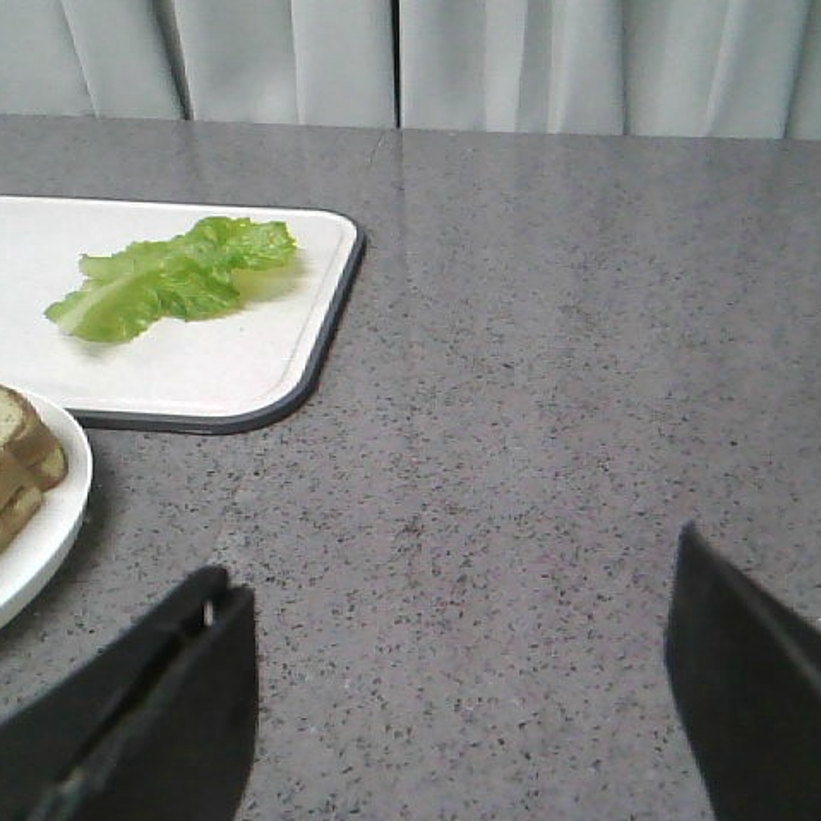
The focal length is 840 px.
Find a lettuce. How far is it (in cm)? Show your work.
Location: (180, 276)
Edge pixels: (48, 317), (294, 242)
Apparent size = √((294 - 48)² + (317 - 242)²) = 257 px
Actual size ≈ 15.0 cm
Distance = focal length · actual size / apparent size = 840 · 15.0 / 257 = 49.0 cm
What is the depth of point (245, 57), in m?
0.760
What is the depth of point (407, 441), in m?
0.425
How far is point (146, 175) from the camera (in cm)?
68.7
